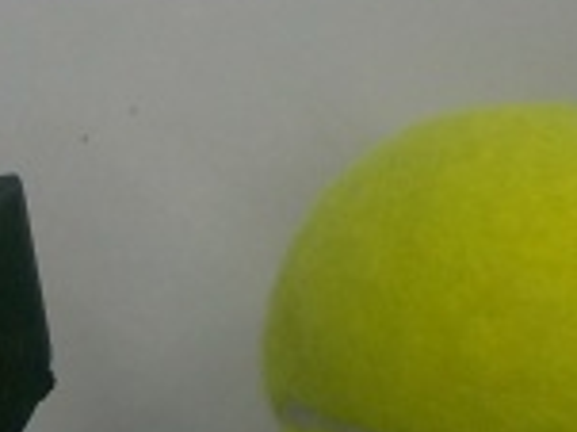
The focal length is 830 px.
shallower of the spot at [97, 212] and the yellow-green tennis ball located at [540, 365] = the yellow-green tennis ball located at [540, 365]
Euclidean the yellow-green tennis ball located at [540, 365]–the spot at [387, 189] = 1 inch
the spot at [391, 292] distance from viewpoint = 3 inches
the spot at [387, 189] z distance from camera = 4 inches
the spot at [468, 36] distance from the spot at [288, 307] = 3 inches
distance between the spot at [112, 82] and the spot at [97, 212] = 1 inch
